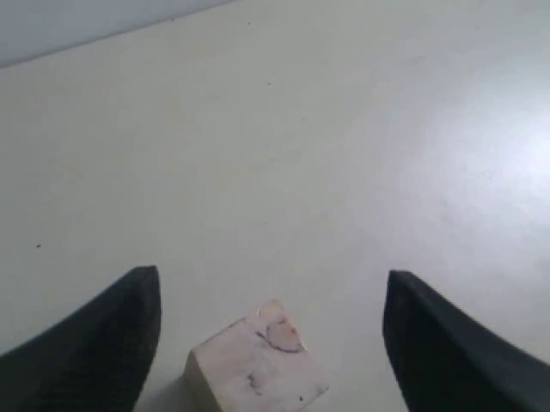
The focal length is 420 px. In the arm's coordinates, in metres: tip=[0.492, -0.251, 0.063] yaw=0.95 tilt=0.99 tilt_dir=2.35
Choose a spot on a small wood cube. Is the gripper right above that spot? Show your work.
Small wood cube: pixel (257, 369)
Spot straight below the gripper: (249, 340)
Offset right in the picture ~ 0.003 m
Offset up in the picture ~ -0.009 m
Picture right, in the arm's axes = (cos(yaw), sin(yaw)) = (cos(0.95), sin(0.95)) = (0.582, 0.813)
Picture up, in the arm's axes = (-sin(yaw), cos(yaw)) = (-0.813, 0.582)
Move = offset right * picture right + offset up * picture up = 0.003 * (0.582, 0.813) + (-0.009) * (-0.813, 0.582) = (0.009, -0.003) m
New position = tip + move = (0.492, -0.251) + (0.009, -0.003) = (0.501, -0.254) m
Length of the move = sqrt(0.009**2 + (-0.003)**2) = 0.009 m
Lined up (within 0.02 m)? 0.009 < 0.02, so yes
